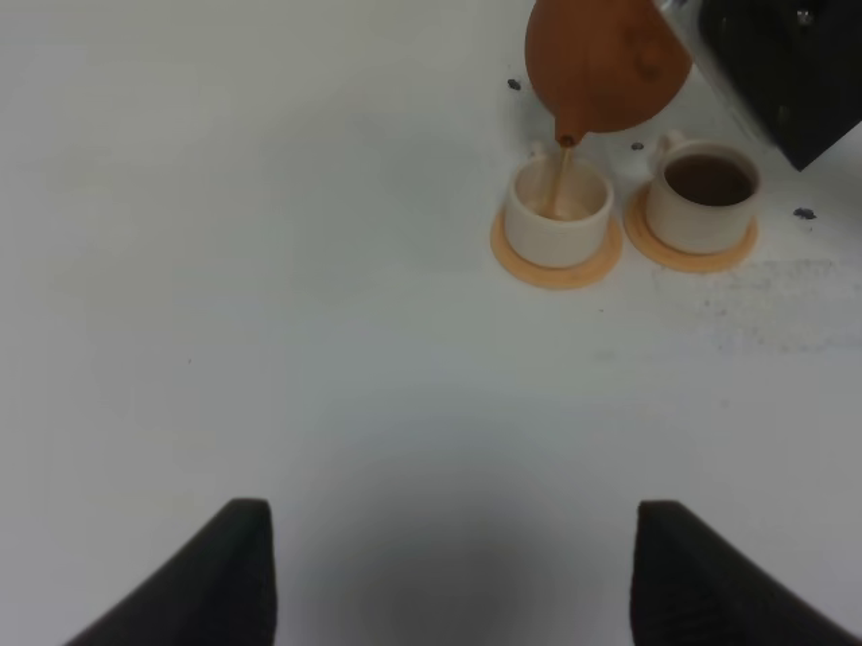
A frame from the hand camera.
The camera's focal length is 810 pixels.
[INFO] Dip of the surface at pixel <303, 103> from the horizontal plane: 0°
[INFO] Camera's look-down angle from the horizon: 53°
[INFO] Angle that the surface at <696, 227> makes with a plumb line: 2°
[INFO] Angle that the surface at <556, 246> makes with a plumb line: 2°
